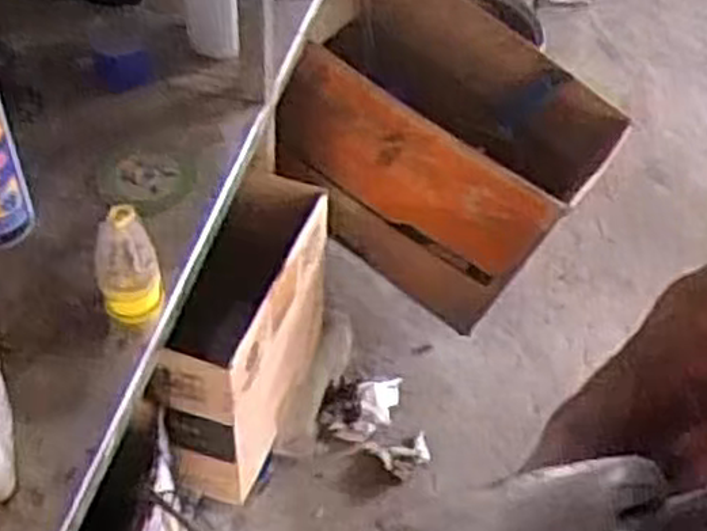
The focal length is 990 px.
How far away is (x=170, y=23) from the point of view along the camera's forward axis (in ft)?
3.463

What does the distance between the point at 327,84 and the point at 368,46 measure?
0.484 feet

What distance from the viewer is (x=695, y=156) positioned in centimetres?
173.9

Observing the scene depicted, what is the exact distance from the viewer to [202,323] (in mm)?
1132

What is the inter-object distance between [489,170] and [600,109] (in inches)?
9.38

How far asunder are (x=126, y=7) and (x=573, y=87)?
0.579m

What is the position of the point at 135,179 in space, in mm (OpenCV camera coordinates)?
(-214, -84, 961)

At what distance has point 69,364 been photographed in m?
0.848

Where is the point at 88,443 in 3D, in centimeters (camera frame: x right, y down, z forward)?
(-21.3, 14.3, 79.6)

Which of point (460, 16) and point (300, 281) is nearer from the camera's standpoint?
point (300, 281)

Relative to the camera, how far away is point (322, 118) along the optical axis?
1.199 metres

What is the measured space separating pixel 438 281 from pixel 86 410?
0.600m

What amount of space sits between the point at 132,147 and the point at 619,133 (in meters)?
0.679

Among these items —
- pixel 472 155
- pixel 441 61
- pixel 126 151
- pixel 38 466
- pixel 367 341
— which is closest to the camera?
pixel 38 466

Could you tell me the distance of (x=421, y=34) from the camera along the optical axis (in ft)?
4.208

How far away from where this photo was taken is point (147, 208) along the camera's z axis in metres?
0.939

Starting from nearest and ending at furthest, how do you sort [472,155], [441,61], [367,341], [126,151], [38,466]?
[38,466] → [126,151] → [472,155] → [441,61] → [367,341]

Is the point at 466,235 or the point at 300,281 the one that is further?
the point at 466,235

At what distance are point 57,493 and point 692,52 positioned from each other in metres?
1.556

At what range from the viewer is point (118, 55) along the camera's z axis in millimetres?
1040

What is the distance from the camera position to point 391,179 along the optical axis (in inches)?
48.36

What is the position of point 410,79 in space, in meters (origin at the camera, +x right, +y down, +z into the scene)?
(0.076, -0.247, 1.305)

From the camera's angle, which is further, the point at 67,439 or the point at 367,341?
the point at 367,341
